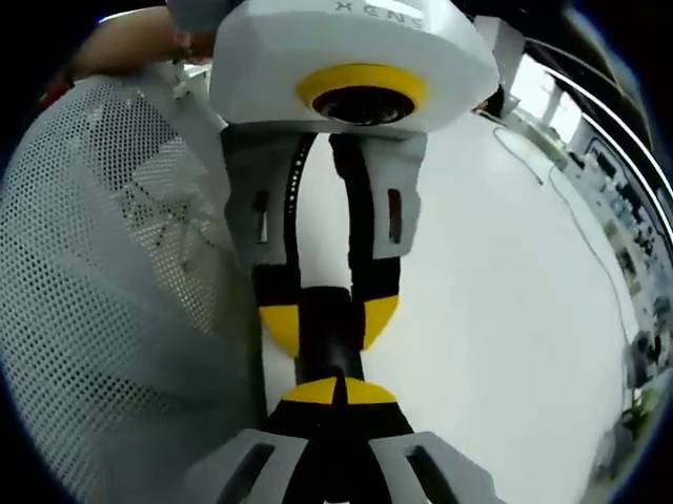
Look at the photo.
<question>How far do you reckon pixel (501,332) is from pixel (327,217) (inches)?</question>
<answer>7.8</answer>
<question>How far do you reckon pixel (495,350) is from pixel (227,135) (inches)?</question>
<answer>9.3</answer>
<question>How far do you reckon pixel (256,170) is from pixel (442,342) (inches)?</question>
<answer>6.6</answer>
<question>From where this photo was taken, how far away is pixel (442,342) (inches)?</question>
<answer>6.1</answer>
